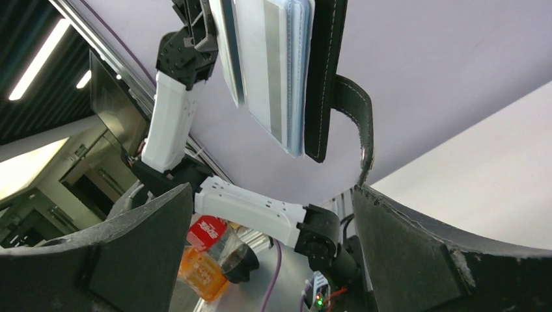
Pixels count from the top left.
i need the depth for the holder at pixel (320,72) 13 cm
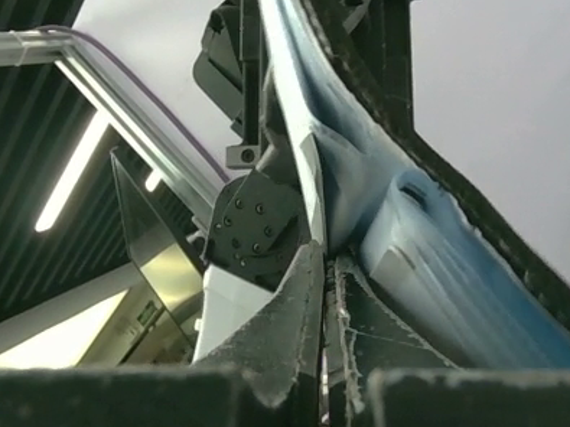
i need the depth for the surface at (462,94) 62 cm
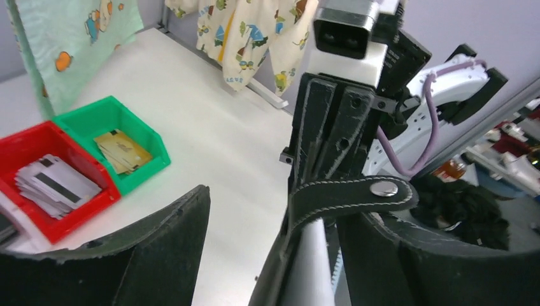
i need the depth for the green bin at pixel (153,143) 56 cm
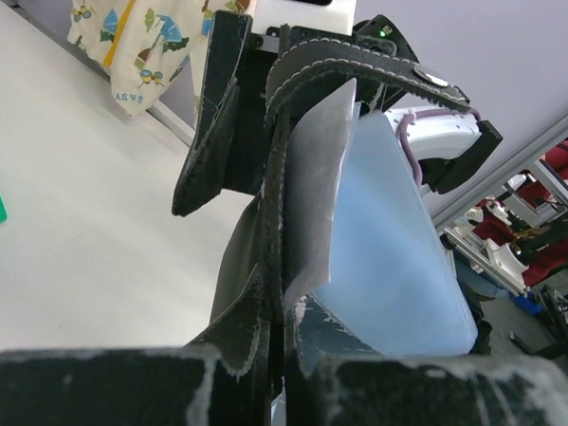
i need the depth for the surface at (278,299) 10 cm
